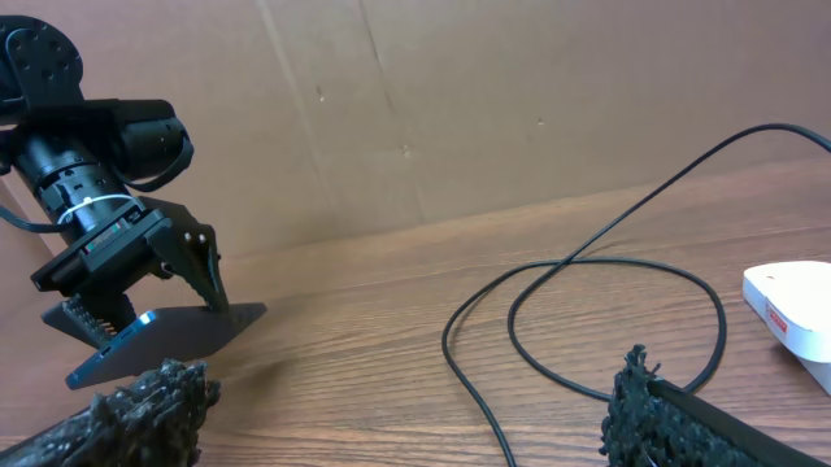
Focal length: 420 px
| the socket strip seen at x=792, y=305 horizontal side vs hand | Right |
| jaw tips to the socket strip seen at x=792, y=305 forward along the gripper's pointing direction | 14.8 centimetres |
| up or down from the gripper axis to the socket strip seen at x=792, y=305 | Down |
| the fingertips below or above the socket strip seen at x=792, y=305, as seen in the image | Below |
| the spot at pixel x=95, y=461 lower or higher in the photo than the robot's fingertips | Lower |
